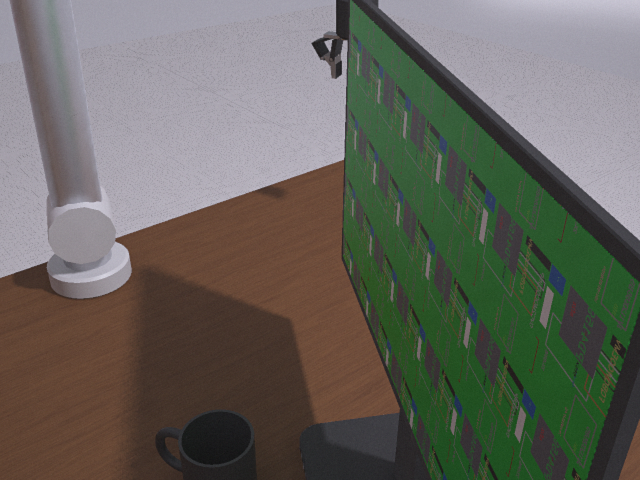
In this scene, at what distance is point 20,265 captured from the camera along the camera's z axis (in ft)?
8.497

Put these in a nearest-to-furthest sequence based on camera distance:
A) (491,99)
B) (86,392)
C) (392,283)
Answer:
(392,283)
(86,392)
(491,99)

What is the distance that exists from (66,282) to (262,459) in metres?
0.413

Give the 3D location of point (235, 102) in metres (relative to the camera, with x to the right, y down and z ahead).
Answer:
(-0.511, -0.832, 4.123)

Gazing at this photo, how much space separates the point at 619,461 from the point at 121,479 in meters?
0.560

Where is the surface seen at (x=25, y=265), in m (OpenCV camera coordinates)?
(-1.119, 0.097, 2.590)

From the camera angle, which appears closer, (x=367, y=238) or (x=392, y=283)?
(x=392, y=283)

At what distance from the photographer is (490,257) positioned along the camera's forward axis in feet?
1.280

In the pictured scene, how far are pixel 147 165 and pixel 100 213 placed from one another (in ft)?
8.233

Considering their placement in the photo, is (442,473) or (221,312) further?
(221,312)

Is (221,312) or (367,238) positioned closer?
(367,238)

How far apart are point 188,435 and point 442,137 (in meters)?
0.403

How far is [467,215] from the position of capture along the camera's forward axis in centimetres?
41.9

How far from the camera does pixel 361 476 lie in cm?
70.5

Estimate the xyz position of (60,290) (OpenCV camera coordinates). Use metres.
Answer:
(-0.372, 0.072, 0.977)

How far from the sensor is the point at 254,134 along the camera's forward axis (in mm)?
3700

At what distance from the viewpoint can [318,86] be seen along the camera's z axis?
4386mm

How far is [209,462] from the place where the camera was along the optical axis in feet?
2.351

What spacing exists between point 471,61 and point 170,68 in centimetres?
212.3

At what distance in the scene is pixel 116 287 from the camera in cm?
99.4

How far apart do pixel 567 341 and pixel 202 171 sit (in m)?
3.089

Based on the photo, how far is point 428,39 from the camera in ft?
17.618

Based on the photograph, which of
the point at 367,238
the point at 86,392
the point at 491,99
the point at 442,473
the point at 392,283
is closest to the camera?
the point at 442,473
